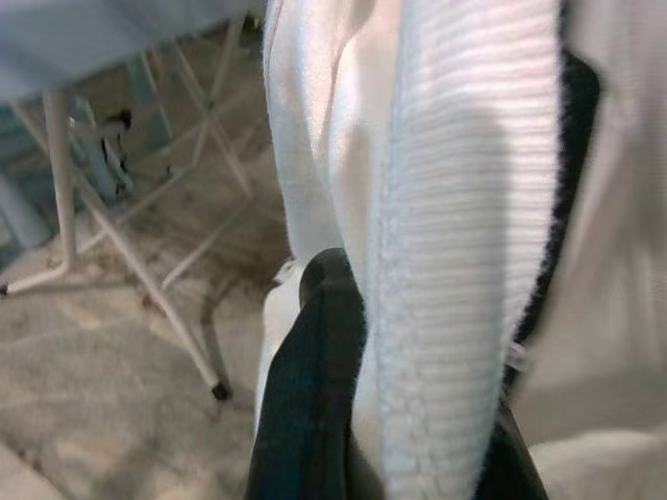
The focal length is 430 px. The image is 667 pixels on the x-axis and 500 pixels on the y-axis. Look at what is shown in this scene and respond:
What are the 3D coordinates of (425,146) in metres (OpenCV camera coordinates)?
(0.013, -0.015, 0.061)

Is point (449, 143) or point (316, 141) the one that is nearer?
point (449, 143)

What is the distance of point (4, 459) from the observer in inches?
29.25

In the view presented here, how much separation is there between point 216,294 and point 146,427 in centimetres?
31.1

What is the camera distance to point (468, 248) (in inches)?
2.29

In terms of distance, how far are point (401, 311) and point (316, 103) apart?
4.9 cm

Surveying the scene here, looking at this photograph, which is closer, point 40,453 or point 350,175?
point 350,175

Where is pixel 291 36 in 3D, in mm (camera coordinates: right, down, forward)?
(-10, -47, 93)

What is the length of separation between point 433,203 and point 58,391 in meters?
0.981

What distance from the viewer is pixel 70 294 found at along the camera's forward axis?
956 millimetres

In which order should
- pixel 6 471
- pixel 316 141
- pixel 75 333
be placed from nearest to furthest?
pixel 316 141 < pixel 6 471 < pixel 75 333

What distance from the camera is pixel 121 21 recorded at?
0.857ft

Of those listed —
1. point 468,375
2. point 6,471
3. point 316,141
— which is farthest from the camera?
point 6,471

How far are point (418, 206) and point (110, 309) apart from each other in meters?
1.023

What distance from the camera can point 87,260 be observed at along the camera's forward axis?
3.364 feet

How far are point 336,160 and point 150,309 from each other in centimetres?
97.1

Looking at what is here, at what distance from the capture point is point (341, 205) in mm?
77

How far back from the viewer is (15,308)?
92.2 cm

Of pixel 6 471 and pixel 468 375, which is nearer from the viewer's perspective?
pixel 468 375

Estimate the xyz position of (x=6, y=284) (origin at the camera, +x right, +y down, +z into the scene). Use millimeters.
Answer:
(-740, 80, 938)

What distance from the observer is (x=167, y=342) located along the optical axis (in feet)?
2.920

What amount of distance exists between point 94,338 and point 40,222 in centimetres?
36.2

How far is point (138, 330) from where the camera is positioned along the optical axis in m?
0.904
